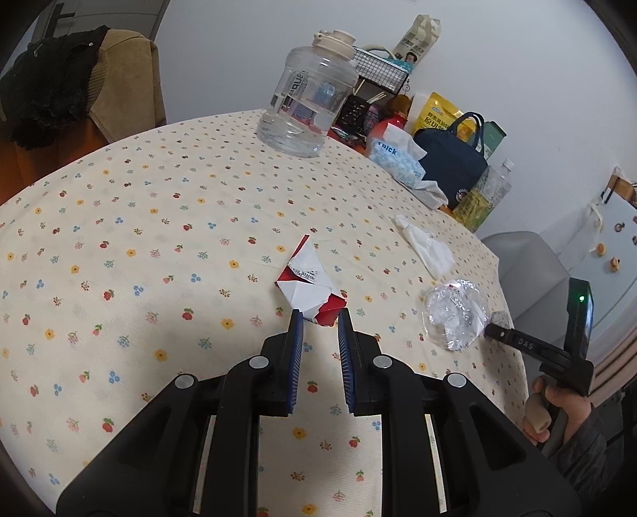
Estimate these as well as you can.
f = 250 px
Q: Give me the depth of the point at [434, 357]. Answer in a sentence.
A: The depth is 20 cm.
Q: How far into the scene is the navy bag at [454, 163], counting from the camera? Answer in a sentence.
A: It's 56 cm away.
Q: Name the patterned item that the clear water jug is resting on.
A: The tablecloth
Q: Distance of the tissue pack at [398, 159] from camera < 20 cm? True or false?
A: false
Q: depth from camera for the white tissue at [428, 247]
Tell me briefly.
A: Looks like 30 cm.
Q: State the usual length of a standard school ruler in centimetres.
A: 30 centimetres
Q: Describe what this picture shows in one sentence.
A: Two black gripper fingers reach over a table with a patterned cloth toward a crumpled red and white wrapper, with a water jug, bags and other items along the far edge and a hand holding a black device at the right.
